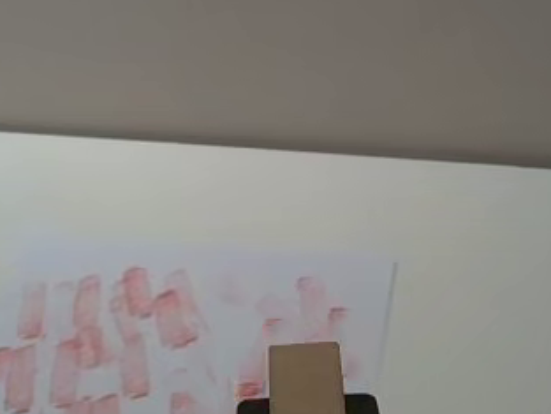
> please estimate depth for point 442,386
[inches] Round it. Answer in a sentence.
Point 442,386 appears at a camera distance of 12 inches.
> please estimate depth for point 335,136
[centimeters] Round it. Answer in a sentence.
The depth of point 335,136 is 44 centimeters.
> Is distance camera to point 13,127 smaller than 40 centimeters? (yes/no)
no
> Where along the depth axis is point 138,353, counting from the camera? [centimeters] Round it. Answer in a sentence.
Along the camera's viewing axis, point 138,353 is 33 centimeters out.
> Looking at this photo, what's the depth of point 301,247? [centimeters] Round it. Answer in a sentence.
Seen from the camera, point 301,247 lies at a depth of 38 centimeters.
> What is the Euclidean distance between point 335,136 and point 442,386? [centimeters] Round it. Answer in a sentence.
Measured point to point, point 335,136 and point 442,386 are 19 centimeters apart.
